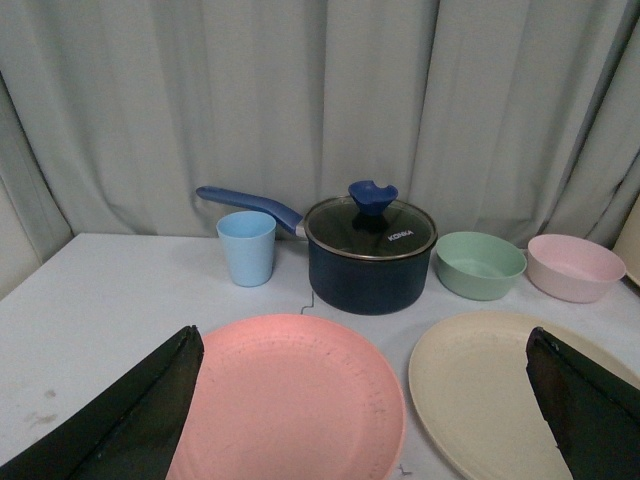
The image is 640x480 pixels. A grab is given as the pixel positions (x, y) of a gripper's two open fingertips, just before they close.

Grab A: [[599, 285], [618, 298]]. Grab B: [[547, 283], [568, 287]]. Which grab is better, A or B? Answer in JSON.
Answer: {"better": "A", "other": "too_narrow"}

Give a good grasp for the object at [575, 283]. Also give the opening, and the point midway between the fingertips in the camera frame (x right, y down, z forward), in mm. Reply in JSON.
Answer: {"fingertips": [[600, 275], [631, 285]], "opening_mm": 35, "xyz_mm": [401, 47, 535]}

